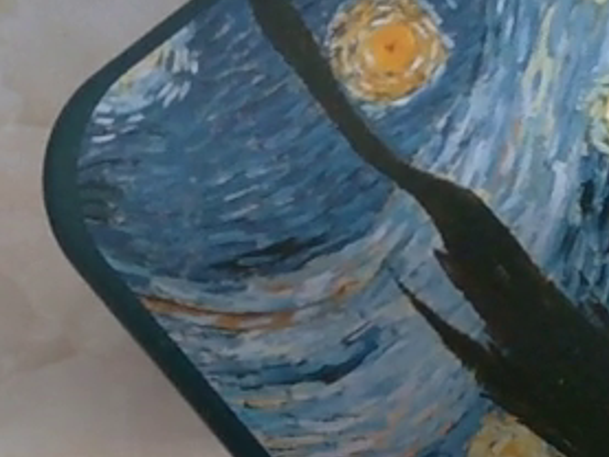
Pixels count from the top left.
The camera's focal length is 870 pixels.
Point 113,95 has a depth from the camera of 9.5 centimetres.
The distance from the camera to point 157,295 comes out to 9.1 centimetres.
The distance between the lens and point 218,354 is 9.1 centimetres.
The distance from the camera to point 522,260 is 9.4 centimetres.
The distance between the lens and point 522,389 is 9.2 centimetres.
Point 218,354 and point 297,337 sit about 0.9 centimetres from each other.
The range from the camera to point 566,75 is 9.8 centimetres.
The camera sees point 297,337 at a depth of 9.2 centimetres.
